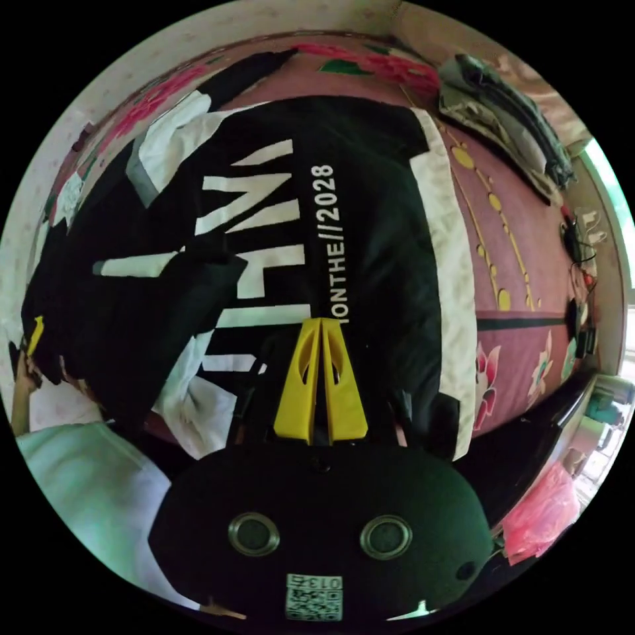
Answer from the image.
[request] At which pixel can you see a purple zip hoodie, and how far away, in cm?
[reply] Purple zip hoodie not visible
[request] Is distance camera to the point at (x=450, y=223) smaller than 8 cm?
[reply] No
[request] Tell me the distance between the camera and the black hoodie at (x=370, y=218).
[reply] 18 cm
[request] I'd like the distance from the camera to the point at (x=344, y=170).
[reply] 17 cm
